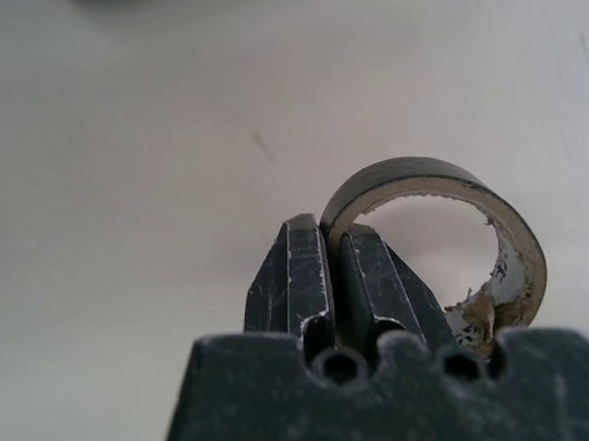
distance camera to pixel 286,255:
8.0 cm
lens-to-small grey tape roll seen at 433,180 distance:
8.4 cm
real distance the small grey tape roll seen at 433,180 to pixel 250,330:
4.9 cm
